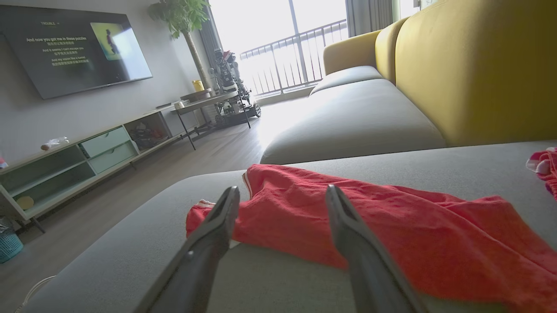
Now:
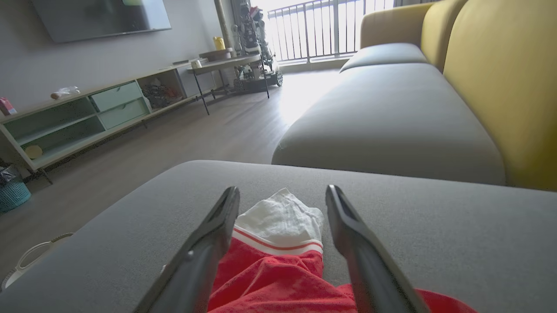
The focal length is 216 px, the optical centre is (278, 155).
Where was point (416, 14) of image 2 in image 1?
[368, 40]
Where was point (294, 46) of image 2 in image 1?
[267, 81]
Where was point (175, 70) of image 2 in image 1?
[159, 113]
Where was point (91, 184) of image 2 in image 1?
[84, 229]
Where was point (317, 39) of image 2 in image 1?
[286, 73]
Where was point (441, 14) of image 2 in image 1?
[386, 38]
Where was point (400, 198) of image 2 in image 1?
[357, 163]
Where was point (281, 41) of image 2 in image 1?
[255, 78]
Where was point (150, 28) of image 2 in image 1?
[130, 78]
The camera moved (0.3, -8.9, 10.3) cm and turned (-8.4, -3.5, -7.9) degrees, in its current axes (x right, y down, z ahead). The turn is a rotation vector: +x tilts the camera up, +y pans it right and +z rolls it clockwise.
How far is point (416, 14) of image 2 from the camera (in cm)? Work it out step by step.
Same point in image 1: (368, 40)
Lens distortion: small
Corrected for the turn = (368, 40) rotated by (8.4, 3.5, 7.9) degrees = (413, 8)
Parallax in y = 8 - 14 = -6 px, too small to triangulate
Depth by eye ≈ 182.3 cm
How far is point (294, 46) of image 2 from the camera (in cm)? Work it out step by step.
Same point in image 1: (267, 81)
Lens distortion: small
Corrected for the turn = (267, 81) rotated by (8.4, 3.5, 7.9) degrees = (293, 44)
Parallax in y = 44 - 46 = -2 px, too small to triangulate
Depth by eye ≈ 325.3 cm
